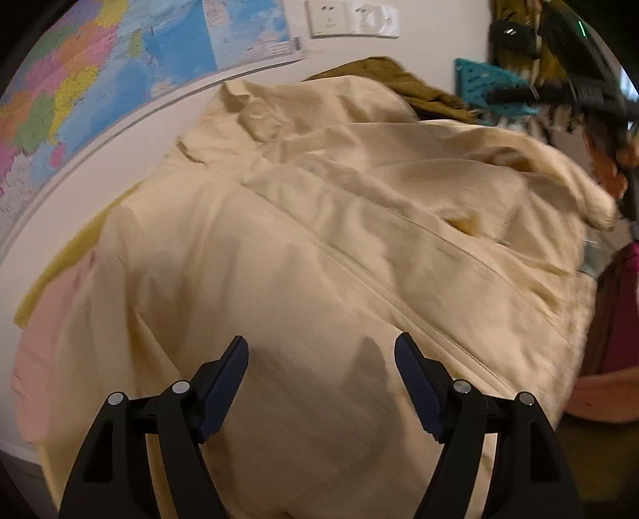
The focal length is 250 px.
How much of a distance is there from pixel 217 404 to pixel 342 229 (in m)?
0.159

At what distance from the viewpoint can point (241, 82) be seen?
266 mm

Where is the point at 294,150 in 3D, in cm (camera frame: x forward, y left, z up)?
(28.2, 3.3, 15.3)

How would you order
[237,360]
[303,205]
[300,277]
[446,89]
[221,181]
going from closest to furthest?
1. [237,360]
2. [300,277]
3. [303,205]
4. [221,181]
5. [446,89]

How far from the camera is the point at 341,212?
20.6 centimetres

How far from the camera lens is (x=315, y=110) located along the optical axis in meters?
0.283

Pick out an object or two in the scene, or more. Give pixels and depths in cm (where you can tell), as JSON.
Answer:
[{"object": "yellow-green cloth", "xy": [80, 244]}, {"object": "large cream jacket", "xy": [320, 224], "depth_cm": 20.3}, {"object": "teal basket", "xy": [483, 84]}, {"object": "map", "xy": [100, 68]}, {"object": "pink cloth", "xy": [44, 343]}]

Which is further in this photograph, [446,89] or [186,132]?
[446,89]

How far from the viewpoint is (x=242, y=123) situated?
305 mm

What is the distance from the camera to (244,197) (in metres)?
0.237

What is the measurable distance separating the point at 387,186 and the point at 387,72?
23.6 centimetres

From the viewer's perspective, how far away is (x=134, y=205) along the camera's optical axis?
0.788 ft

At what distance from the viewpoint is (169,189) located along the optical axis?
26.4cm

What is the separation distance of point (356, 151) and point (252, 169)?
0.416ft

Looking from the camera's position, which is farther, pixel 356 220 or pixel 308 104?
pixel 308 104

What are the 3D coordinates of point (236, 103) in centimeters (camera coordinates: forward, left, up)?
(29.5, 12.9, 25.7)

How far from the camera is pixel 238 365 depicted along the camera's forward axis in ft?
0.307

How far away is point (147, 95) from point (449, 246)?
434mm
